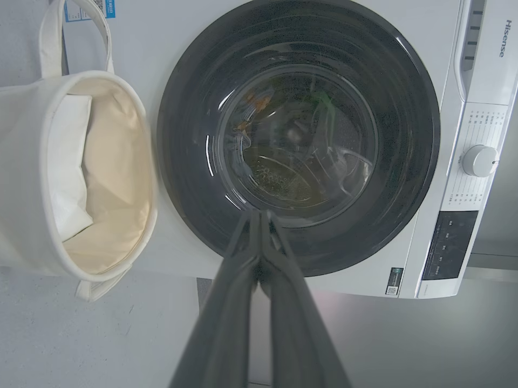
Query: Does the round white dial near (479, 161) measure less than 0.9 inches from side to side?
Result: No
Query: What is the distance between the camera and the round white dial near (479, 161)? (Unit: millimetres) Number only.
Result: 454
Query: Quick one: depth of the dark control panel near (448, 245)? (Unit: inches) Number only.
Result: 20.5
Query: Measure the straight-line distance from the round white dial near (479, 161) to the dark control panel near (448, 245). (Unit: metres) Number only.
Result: 0.177
